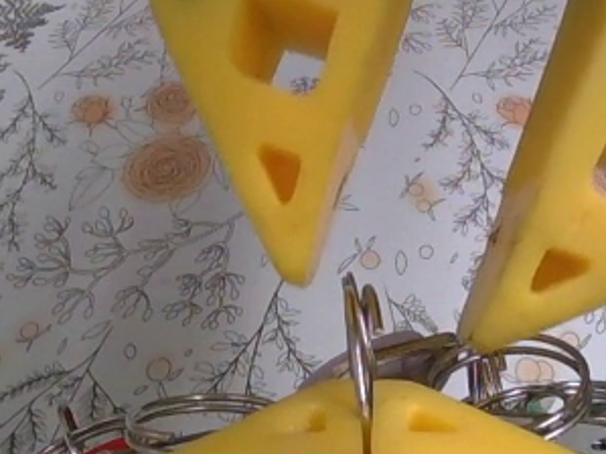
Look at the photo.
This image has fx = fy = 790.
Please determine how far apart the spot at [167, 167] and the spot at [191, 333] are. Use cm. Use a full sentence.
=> In the real scene, the spot at [167, 167] and the spot at [191, 333] are separated by 8.5 centimeters, point to point.
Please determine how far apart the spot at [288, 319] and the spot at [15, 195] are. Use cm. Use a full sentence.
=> In the real scene, the spot at [288, 319] and the spot at [15, 195] are separated by 13.8 centimeters, point to point.
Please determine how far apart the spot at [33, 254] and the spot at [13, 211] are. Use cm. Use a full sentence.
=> In the real scene, the spot at [33, 254] and the spot at [13, 211] are separated by 2.7 centimeters, point to point.
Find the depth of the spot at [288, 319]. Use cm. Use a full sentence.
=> The estimated depth of the spot at [288, 319] from the camera is 30.6 centimeters.
